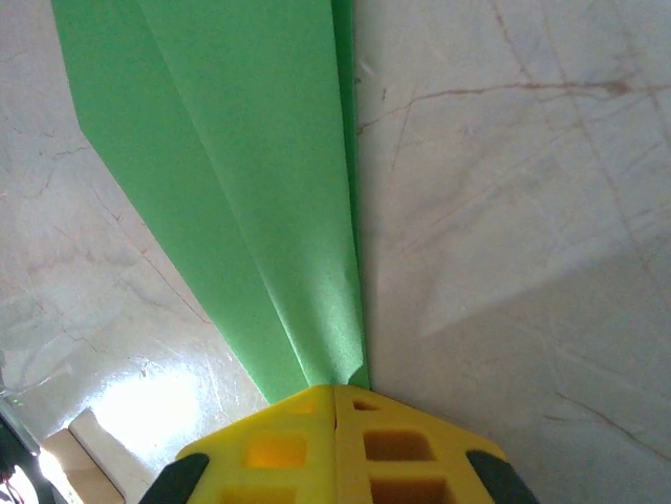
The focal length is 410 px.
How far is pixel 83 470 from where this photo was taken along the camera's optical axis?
0.718ft

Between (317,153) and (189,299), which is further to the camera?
(189,299)

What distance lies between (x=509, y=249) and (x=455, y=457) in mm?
32

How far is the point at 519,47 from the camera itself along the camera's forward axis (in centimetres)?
5.3

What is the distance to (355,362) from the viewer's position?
0.279 feet

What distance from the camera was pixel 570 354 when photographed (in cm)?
6.1

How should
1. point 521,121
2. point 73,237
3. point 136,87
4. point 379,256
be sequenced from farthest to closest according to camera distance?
point 73,237 → point 136,87 → point 379,256 → point 521,121

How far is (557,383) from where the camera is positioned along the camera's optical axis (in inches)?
2.49

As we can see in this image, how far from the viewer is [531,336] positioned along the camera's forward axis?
6.3 cm

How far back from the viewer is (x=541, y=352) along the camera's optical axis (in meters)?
0.063

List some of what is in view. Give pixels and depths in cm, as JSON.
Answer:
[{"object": "paper plane", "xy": [242, 159], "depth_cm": 8.4}]

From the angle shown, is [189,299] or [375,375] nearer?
[375,375]

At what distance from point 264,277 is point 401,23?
57 millimetres

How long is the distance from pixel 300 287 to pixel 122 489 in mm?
197

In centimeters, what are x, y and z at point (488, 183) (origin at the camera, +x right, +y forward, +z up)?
(2.3, 6.0, 1.0)

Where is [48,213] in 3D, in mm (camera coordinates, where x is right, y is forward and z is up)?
(-111, 160, 16)

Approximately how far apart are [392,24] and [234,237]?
0.056m

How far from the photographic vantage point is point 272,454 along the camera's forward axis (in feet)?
0.237
